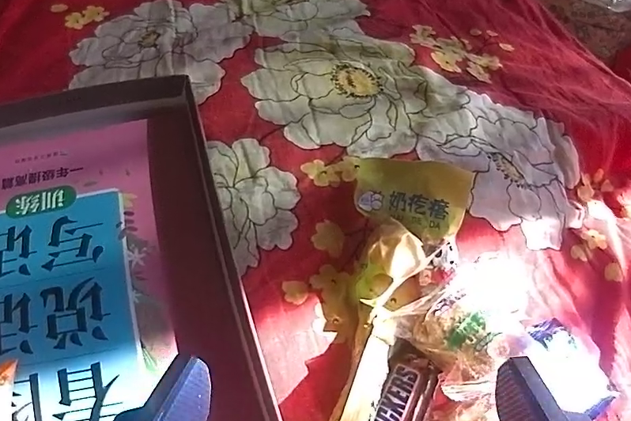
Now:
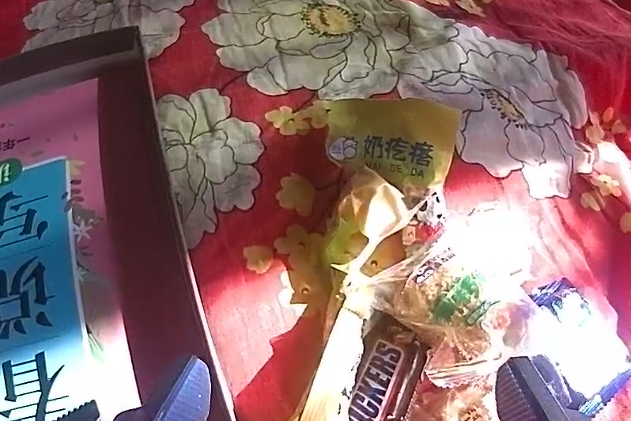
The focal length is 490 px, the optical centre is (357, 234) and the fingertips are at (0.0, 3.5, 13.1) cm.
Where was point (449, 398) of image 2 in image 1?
[457, 413]
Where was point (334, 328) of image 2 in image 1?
[365, 352]
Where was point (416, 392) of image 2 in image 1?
[429, 408]
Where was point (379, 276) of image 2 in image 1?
[401, 310]
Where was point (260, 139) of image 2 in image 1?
[297, 188]
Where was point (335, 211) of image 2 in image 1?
[364, 255]
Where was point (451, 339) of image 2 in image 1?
[461, 363]
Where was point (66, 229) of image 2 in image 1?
[120, 255]
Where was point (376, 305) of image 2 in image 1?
[399, 334]
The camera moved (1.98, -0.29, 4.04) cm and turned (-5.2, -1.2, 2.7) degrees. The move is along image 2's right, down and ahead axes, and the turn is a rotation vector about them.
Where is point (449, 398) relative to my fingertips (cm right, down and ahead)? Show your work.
Same point in image 1: (457, 413)
Lens distortion: too large to triangulate
Depth ≈ 19.3 cm
Right of the camera ≈ 3.8 cm
Down from the camera ≈ 6.8 cm
From the fingertips = (right, down, depth) - fingertips = (3.8, 6.8, 19.3) - (0.0, 3.5, 13.1) = (3.8, 3.3, 6.2) cm
Between the fingers? no
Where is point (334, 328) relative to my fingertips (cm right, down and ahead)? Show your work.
Same point in image 1: (365, 352)
Lens distortion: small
With the camera's turn undone = (365, 352) rotated by (5.2, 1.2, -2.7) degrees = (379, 305)
Shift in x = 379 - 334 = 45 px
Pixels from centre = 379 - 357 = 22 px
Depth = (focal length × move right - pixels from centre × move ahead) / shift = (490 × 1.98 - 22 × 4.04) / 45 = (970.2 - 88.88) / 45 = 881.32 / 45 = 19.6 cm
Right of the camera = (x - centre x) × depth / focal length = (334 - 357) × 19.6 / 490 = -0.9 cm
Down from the camera = (y - centre y) × depth / focal length = (328 - 234) × 19.6 / 490 = 3.8 cm
From the fingertips = (right, down, depth) - fingertips = (-0.9, 3.8, 19.6) - (0.0, 3.5, 13.1) = (-0.9, 0.3, 6.5) cm
Between the fingers? no
